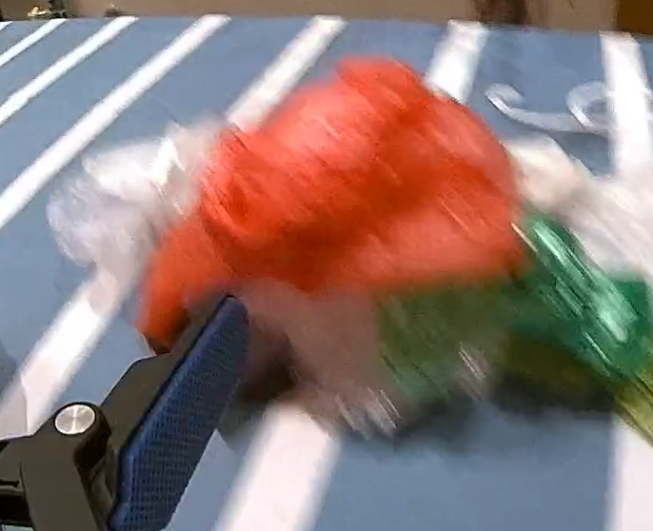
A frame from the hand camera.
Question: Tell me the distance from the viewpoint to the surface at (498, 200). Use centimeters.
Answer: Depth: 17.5 centimeters.

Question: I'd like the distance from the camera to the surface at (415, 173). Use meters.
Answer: It's about 0.179 meters away.

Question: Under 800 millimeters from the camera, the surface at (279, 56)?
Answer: Yes.

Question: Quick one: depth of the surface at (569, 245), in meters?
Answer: It's about 0.194 meters away.

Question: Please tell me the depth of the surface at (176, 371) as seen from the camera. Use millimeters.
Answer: The depth is 96 millimeters.

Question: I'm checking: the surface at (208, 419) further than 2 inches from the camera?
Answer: Yes.

